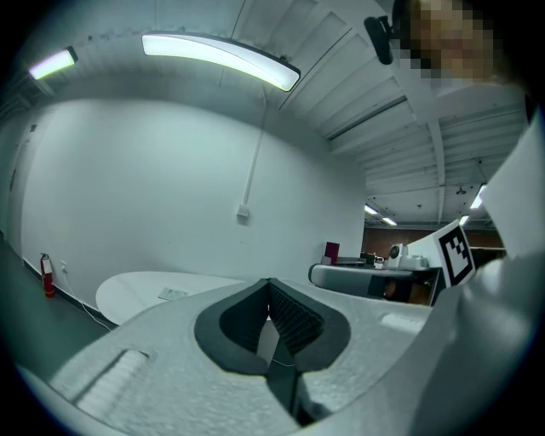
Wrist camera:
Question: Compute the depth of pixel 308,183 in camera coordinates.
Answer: about 138.9 centimetres

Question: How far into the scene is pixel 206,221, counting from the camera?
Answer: about 95.0 centimetres

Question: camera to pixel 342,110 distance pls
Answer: about 111.1 centimetres

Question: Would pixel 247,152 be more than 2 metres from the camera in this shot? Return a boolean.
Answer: false

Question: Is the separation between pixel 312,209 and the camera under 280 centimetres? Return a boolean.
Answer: true

